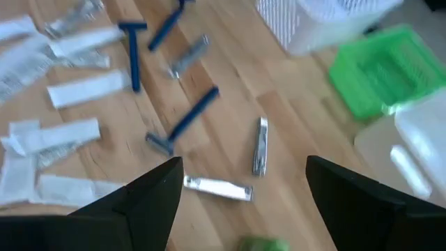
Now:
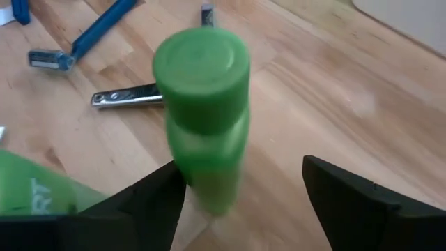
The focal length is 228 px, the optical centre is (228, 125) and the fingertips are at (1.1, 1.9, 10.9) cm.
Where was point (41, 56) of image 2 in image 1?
[155, 139]
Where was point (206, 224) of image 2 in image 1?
out of view
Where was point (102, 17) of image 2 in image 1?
[192, 111]
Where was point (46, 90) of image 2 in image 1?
[151, 157]
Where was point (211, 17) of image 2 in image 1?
[265, 134]
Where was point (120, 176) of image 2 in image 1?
[197, 238]
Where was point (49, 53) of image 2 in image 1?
[160, 140]
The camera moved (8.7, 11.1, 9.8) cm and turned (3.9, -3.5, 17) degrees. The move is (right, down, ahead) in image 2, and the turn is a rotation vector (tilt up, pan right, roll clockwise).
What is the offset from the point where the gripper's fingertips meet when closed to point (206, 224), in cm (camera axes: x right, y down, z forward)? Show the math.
In image 1: out of view, so can't triangulate
Depth ~ 12.7 cm
Right of the camera = (x - centre x) * depth / focal length = (206 - 228) * 12.7 / 228 = -1.2 cm
Down from the camera = (y - centre y) * depth / focal length = (224 - 125) * 12.7 / 228 = 5.5 cm
Offset = (right, down, depth) - fingertips = (-1.2, 5.5, 12.7) - (1.1, 1.9, 10.9) = (-2.3, 3.6, 1.8) cm
Would the fingertips close on that exact spot? no
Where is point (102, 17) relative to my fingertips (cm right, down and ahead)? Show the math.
In image 1: (192, 111)
Lens distortion: small
Corrected for the turn = (192, 111) rotated by (-3.9, 3.5, -17) degrees = (206, 135)
Disparity in y = 135 - 17 = 118 px
Pixels from centre = 135 - 125 = 10 px
Depth = (focal length * move down - pixels from centre * move ahead) / disparity = (228 * 11.1 - 10 * 9.8) / 118 = (2530.8 - 98) / 118 = 2432.8 / 118 = 20.6 cm
Right of the camera ~ -11.6 cm
Down from the camera ~ -9.9 cm
Offset = (right, down, depth) - fingertips = (-11.6, -9.9, 20.6) - (1.1, 1.9, 10.9) = (-12.7, -11.8, 9.7) cm
Would the fingertips close on that exact spot? no
